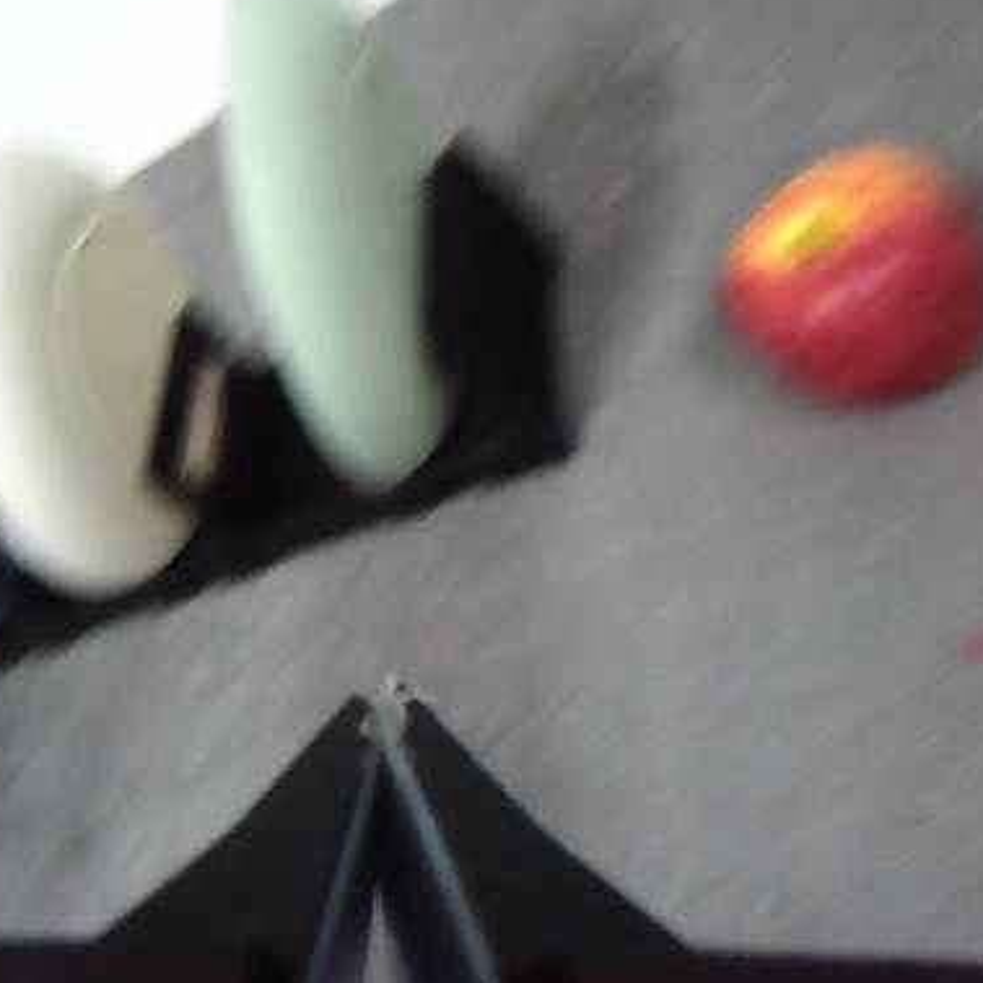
How far in the gripper's pointing direction does the apple lie beyond the fingertips (inches)? -> Ignoring sideways offset, the apple is ahead of the fingertips along the gripper's pointing direction by 8.6 inches.
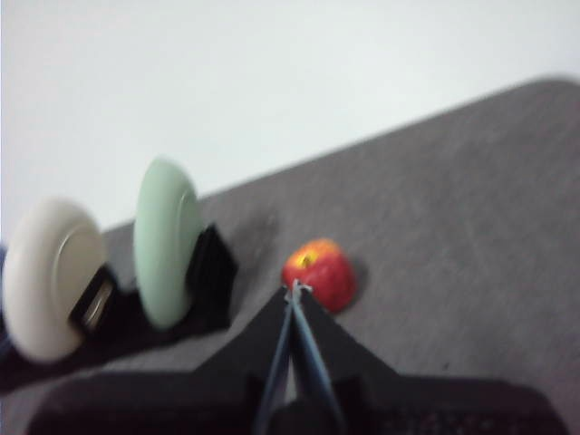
How far in the gripper's pointing direction does the apple lie beyond the fingertips (inches)? -> Ignoring sideways offset, the apple is ahead of the fingertips along the gripper's pointing direction by 9.5 inches.
